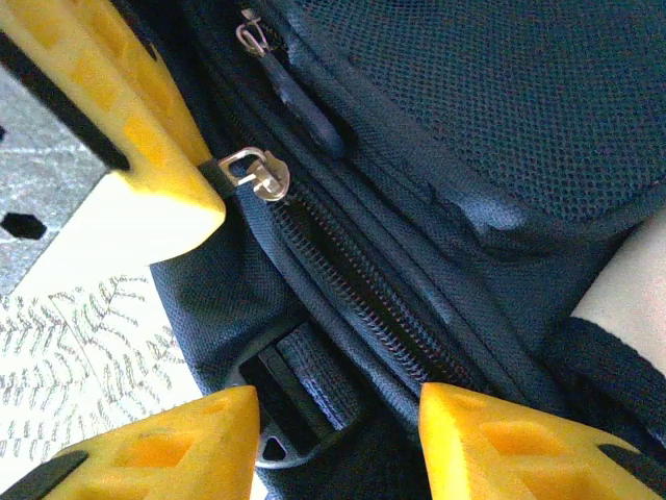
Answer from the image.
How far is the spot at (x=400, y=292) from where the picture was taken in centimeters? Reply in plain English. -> It's about 9.8 cm away.
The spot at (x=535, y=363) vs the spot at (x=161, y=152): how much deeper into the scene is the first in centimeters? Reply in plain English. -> Something like 2.4 cm.
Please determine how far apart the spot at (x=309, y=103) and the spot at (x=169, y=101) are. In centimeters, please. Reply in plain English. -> roughly 3.3 cm
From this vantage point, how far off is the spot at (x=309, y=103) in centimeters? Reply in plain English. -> That's 10.3 cm.
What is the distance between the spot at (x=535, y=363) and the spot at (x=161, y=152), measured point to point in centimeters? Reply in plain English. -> Roughly 9.5 cm in a straight line.
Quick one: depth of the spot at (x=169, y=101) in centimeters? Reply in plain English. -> Its depth is about 9.1 cm.
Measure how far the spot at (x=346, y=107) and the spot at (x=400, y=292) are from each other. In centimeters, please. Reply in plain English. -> About 4.7 cm.
